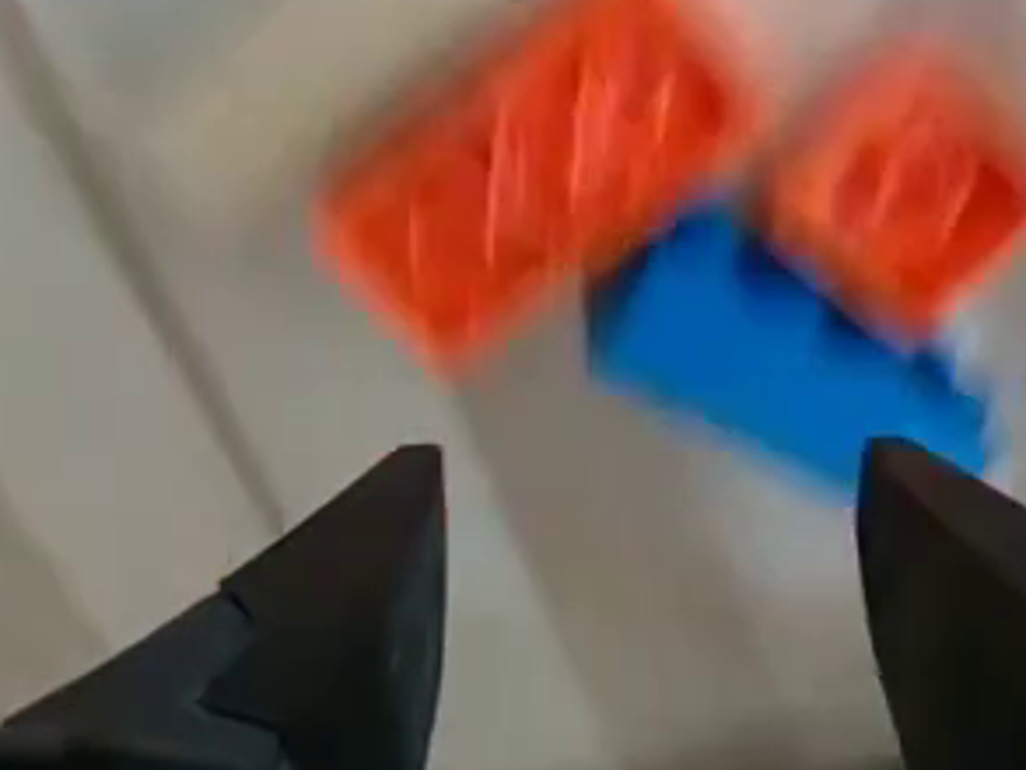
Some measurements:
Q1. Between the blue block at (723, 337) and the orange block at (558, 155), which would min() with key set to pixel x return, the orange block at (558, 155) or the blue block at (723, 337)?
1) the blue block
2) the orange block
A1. 2) the orange block

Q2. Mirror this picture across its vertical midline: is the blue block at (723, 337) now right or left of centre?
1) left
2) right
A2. 1) left

